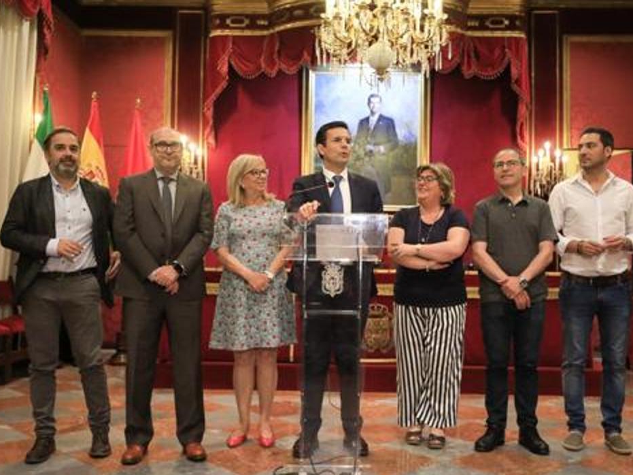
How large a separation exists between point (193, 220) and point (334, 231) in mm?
869

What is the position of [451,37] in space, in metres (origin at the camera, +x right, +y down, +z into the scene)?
(1.37, -2.02, 6.93)

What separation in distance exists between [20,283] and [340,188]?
5.05ft

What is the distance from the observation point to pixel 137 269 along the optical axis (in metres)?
3.19

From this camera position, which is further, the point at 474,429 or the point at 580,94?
the point at 580,94

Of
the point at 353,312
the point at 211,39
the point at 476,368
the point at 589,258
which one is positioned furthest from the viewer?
the point at 211,39

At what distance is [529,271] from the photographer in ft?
10.8

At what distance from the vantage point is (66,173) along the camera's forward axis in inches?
130

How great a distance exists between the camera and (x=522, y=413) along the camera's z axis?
11.2 feet

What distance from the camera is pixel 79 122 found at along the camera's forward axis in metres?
7.94

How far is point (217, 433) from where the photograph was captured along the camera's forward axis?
3.78 metres

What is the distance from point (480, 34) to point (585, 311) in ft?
15.1

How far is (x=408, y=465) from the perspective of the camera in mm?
3133

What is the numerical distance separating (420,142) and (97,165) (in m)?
3.39

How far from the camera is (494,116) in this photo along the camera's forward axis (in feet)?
25.1

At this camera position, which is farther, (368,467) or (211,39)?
(211,39)

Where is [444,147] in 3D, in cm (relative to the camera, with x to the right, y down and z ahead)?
(143, -101, 767)

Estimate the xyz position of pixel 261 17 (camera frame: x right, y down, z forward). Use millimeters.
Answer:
(-587, -2351, 7414)

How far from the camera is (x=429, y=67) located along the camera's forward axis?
712cm

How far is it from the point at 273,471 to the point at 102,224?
1424 millimetres

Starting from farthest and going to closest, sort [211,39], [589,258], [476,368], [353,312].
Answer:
[211,39] > [476,368] > [589,258] > [353,312]

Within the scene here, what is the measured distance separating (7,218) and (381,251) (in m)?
1.80

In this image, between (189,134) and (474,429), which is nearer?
(474,429)
